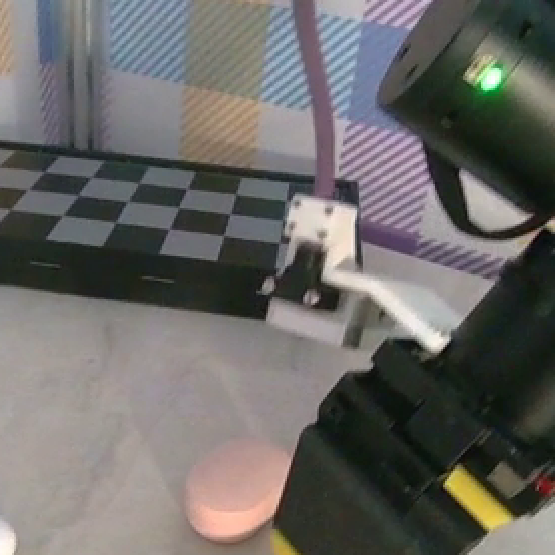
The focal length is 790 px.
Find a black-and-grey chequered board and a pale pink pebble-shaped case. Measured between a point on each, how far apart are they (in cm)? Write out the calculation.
Black-and-grey chequered board: pixel (15, 195), depth ≈ 60.5 cm
Pale pink pebble-shaped case: pixel (237, 481), depth ≈ 37.5 cm
Difference in the image plane ≈ 24.3 cm
Depth difference = 60.5 - 37.5 = 23.0 cm
Distance = √(difference in the image plane² + depth difference²) = √(24.3² + 23.0²) = 33.5 cm
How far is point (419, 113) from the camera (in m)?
0.217
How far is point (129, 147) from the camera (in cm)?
85.5
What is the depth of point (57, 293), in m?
0.564
